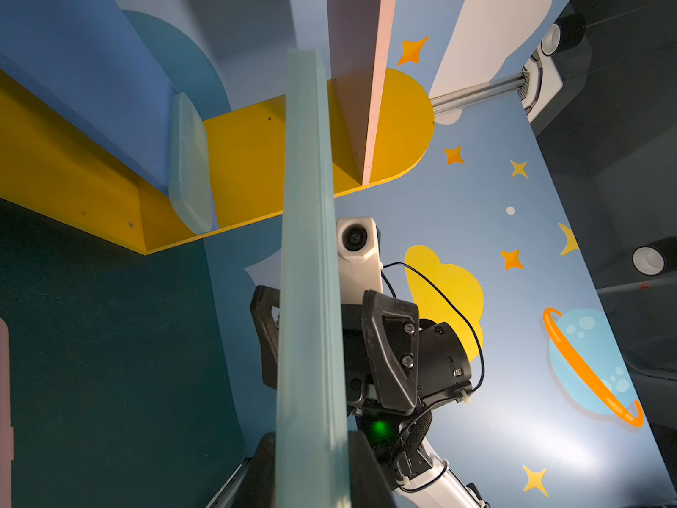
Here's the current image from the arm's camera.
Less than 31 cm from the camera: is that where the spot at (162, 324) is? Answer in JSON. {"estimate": false}
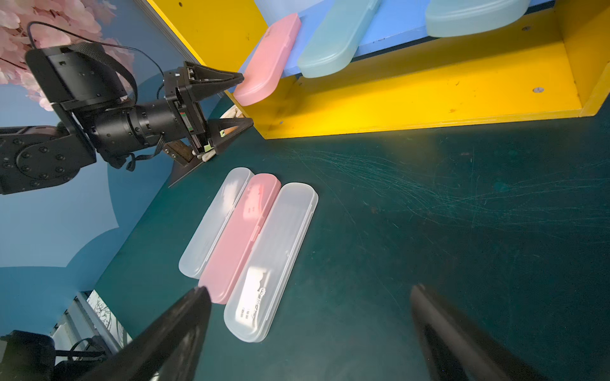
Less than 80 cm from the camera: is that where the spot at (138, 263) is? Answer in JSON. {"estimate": true}
